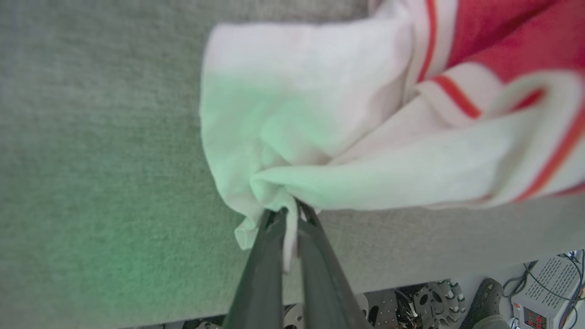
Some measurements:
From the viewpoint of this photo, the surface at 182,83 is 7.8 cm away.
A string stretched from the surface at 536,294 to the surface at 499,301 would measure 25.7 cm.
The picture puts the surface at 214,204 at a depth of 9.9 cm.
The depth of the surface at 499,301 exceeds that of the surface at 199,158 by 61.7 cm.
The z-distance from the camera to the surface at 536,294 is 79.1 cm.
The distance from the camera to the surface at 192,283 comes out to 11.1 cm.
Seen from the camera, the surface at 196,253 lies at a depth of 10.5 cm.
